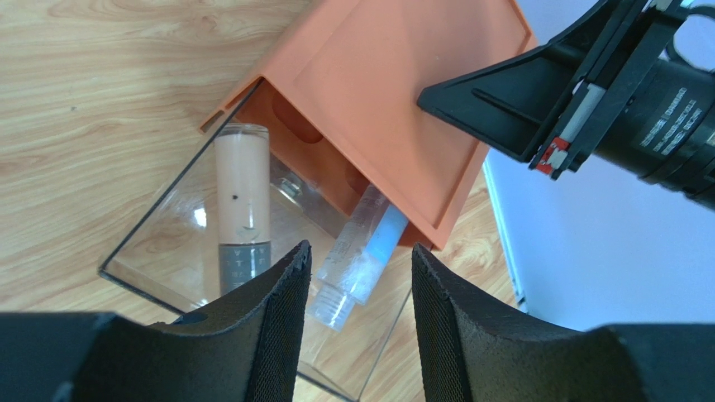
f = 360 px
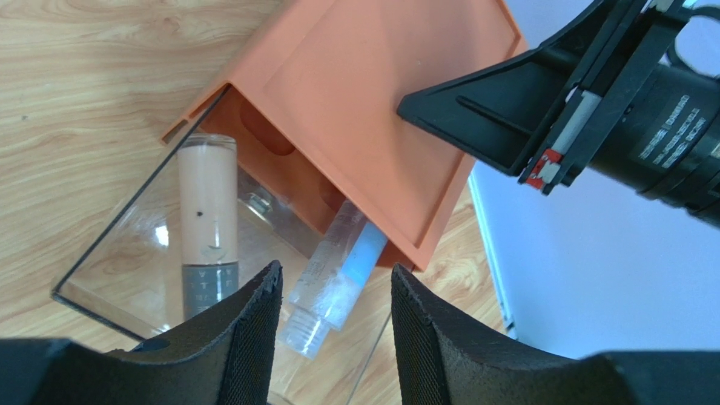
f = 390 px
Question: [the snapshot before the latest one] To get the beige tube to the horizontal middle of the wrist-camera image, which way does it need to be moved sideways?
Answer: right

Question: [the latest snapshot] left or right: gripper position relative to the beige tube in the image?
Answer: right

